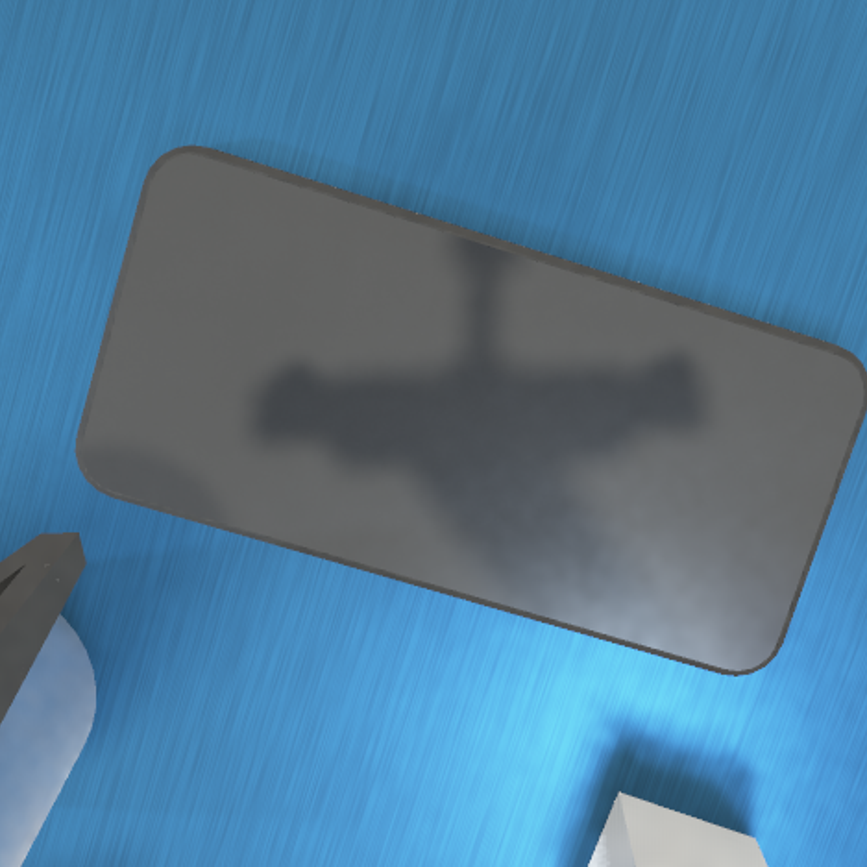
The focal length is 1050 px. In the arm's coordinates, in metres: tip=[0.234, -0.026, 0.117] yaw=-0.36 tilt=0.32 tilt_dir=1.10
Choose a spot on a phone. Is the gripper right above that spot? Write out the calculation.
Phone: at (466, 413)
Spot straight below the gripper: (489, 419)
Error right in the picture: about -0.005 m
Error up in the picture: about 0.001 m
Picture right, in the arm's axes = (cos(yaw), sin(yaw)) = (cos(-0.36), sin(-0.36)) = (0.936, -0.352)
Picture up, in the arm's axes = (-sin(yaw), cos(yaw)) = (0.352, 0.936)
Move = error right * picture right + error up * picture up = -0.005 * (0.936, -0.352) + 0.001 * (0.352, 0.936) = (-0.004, 0.003) m
New position = tip + move = (0.234, -0.026) + (-0.004, 0.003) = (0.230, -0.023) m
Length of the move = sqrt((-0.004)^2 + 0.003^2) = 0.005 m
Lined up (within 0.02 m)? 0.005 < 0.02, so yes
